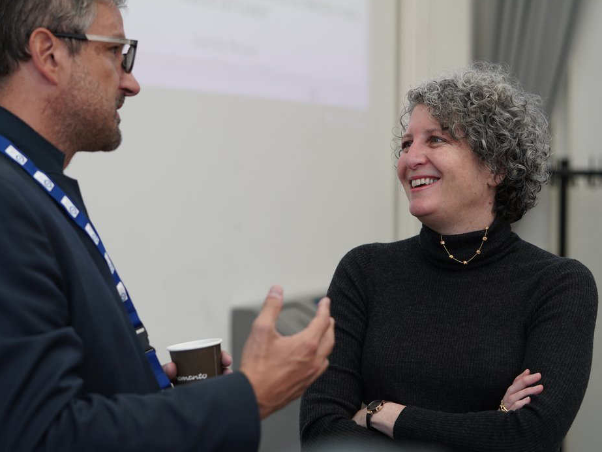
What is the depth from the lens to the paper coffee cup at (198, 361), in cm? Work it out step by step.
Edges: (171, 360), (221, 349)
True size across the view ≈ 8.9 cm
Size in pixels = √((221 − 171)² + (360 − 349)²) = 51 px
Focal length ≈ 760 px
Distance = focal length × true size ÷ size in pixels = 760 × 8.9 ÷ 51 = 132.6 cm
